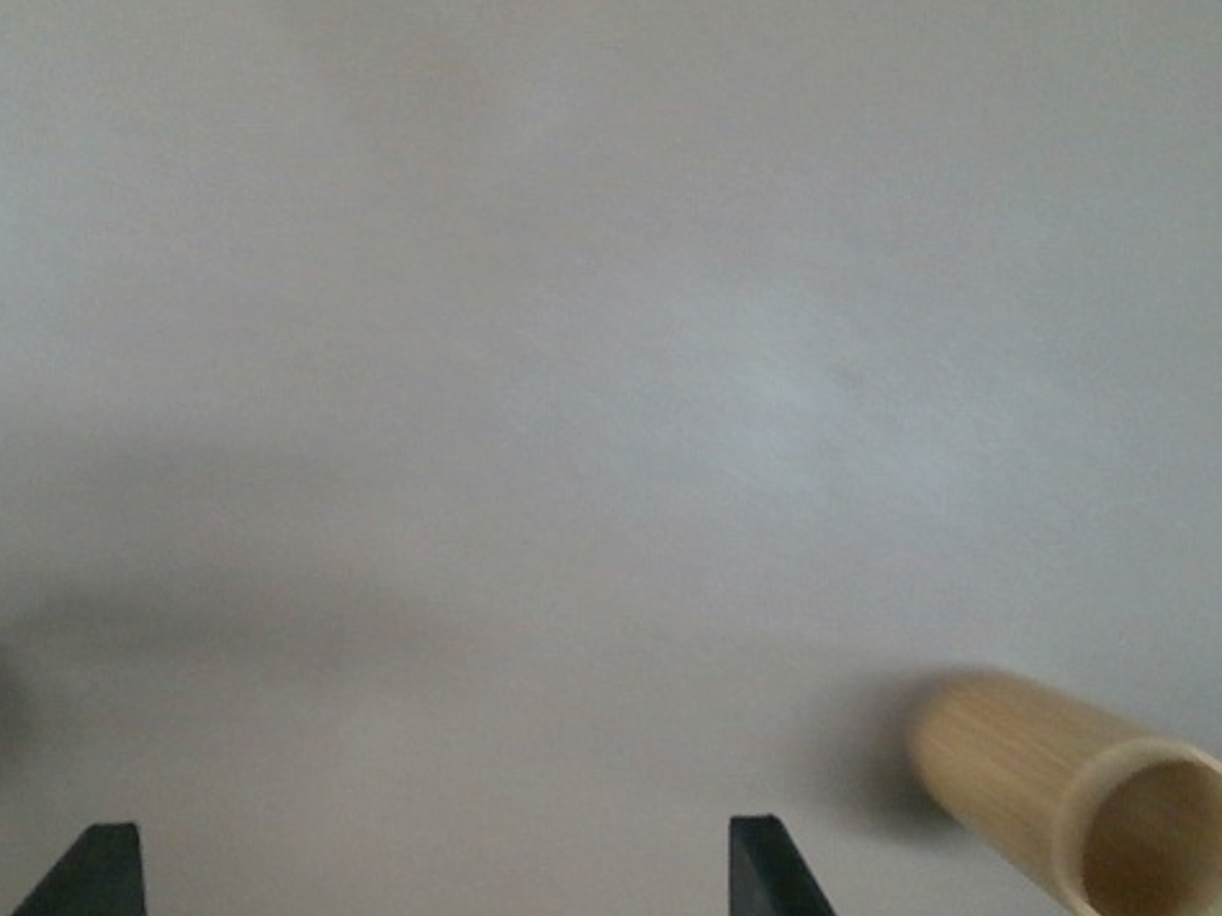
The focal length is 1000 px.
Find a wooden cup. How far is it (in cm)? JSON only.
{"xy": [1135, 829], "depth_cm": 43.6}
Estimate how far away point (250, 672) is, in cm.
48.5
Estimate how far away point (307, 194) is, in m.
0.47
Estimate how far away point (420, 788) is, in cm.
49.1
